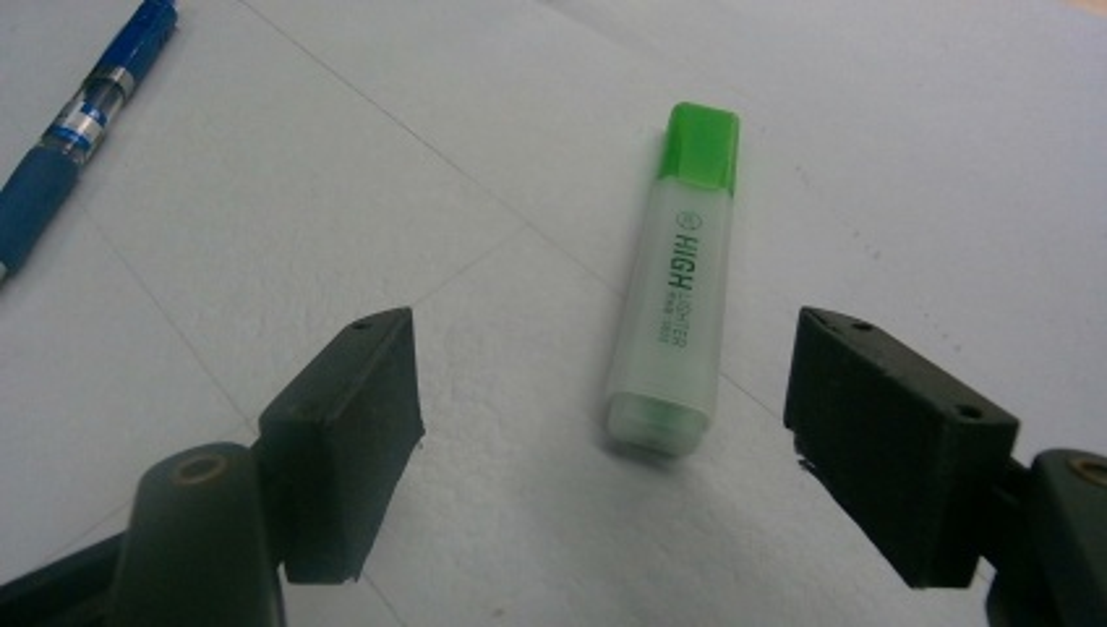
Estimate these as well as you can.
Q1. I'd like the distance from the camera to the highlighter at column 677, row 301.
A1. 14.3 centimeters.

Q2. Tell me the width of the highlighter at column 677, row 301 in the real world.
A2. 2.4 centimeters.

